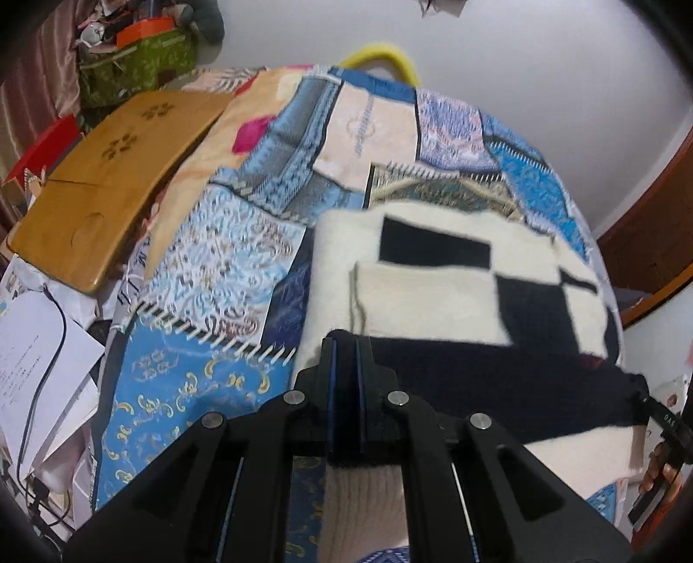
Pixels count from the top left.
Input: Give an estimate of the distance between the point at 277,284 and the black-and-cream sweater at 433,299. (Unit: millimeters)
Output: around 124 mm
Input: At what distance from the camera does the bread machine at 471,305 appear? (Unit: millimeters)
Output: This photo doesn't show any bread machine.
